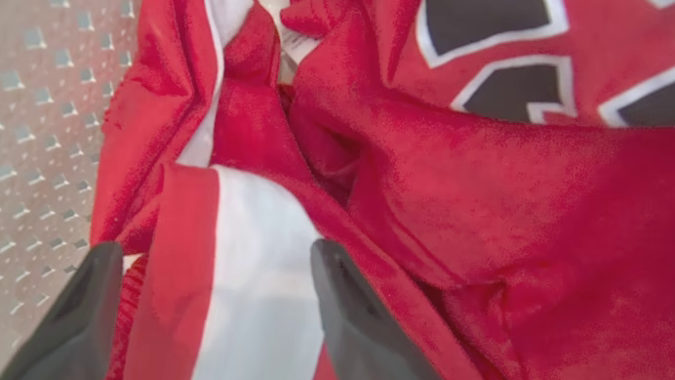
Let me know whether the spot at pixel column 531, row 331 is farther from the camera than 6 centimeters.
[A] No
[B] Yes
[B] Yes

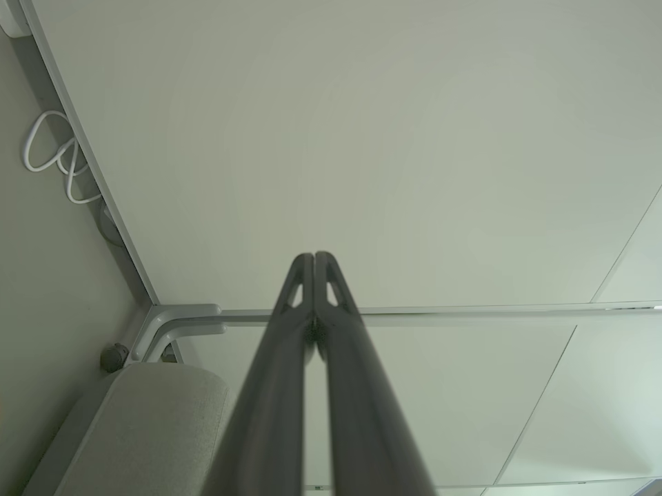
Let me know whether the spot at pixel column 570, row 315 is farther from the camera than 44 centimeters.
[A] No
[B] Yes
[B] Yes

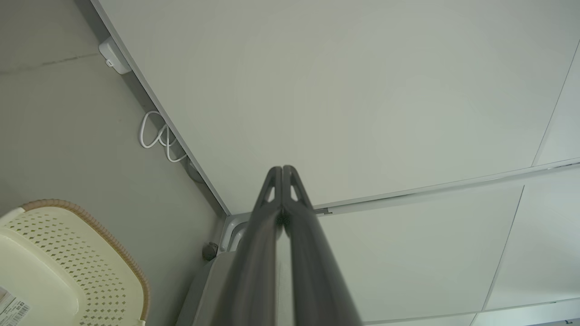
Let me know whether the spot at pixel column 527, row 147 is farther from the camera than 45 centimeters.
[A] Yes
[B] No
[A] Yes

